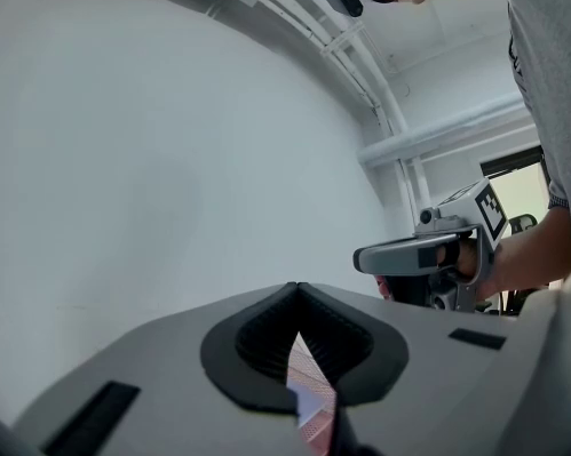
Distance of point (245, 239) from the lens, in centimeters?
roughly 67.8 cm
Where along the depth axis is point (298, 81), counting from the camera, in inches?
roughly 42.9 in
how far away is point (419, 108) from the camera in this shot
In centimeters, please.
roughly 138.1 cm
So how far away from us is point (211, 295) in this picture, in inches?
roughly 22.1 in
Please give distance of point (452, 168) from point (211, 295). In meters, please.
roughly 2.267 m
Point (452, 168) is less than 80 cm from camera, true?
nope
